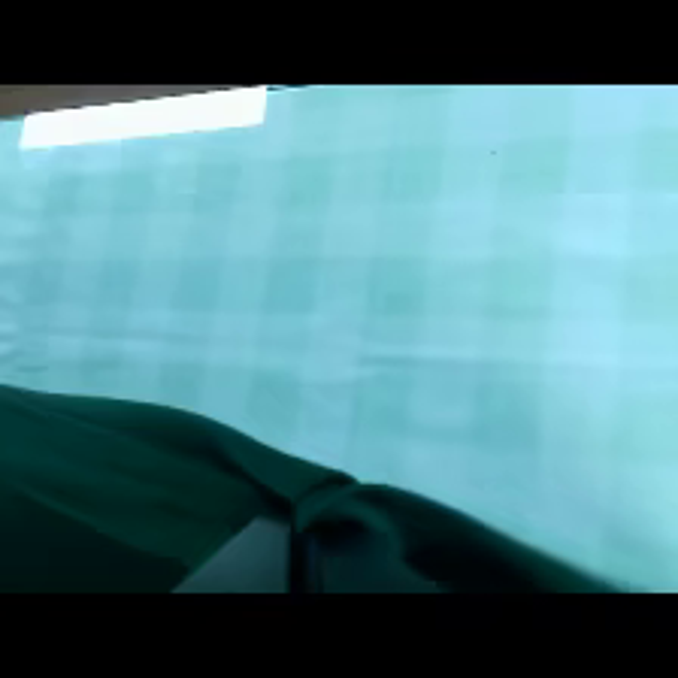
Checking: how far is the spot at pixel <494, 340> from my camera right now? Approximately 17.0 inches.
Checking: how far is the spot at pixel <382, 195> from my camera right now? Approximately 19.0 inches.
Checking: how far is the spot at pixel <195, 407> from my camera right now? Approximately 20.1 inches.
Checking: how far is the spot at pixel <510, 437> from my camera right now? Approximately 16.4 inches.
Checking: how far is the spot at pixel <316, 243> from my camera right now? Approximately 19.6 inches.
